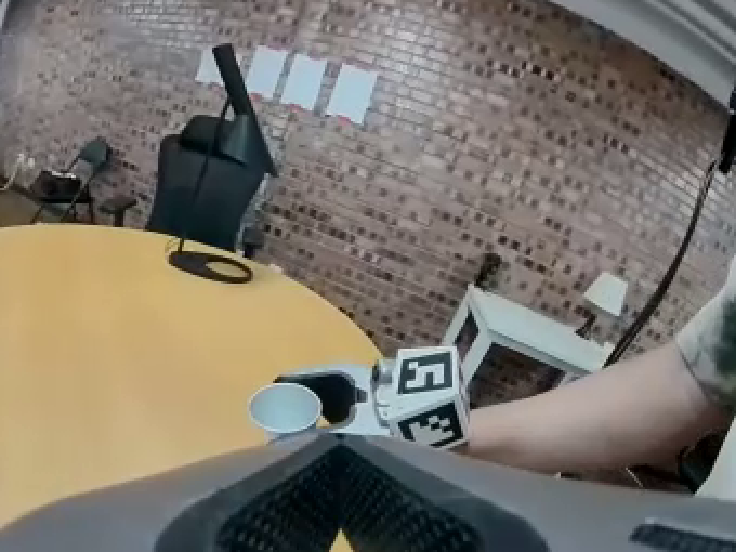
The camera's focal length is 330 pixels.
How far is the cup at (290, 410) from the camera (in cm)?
36.7
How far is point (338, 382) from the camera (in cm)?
35.4
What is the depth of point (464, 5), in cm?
131.4
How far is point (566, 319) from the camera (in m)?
1.572
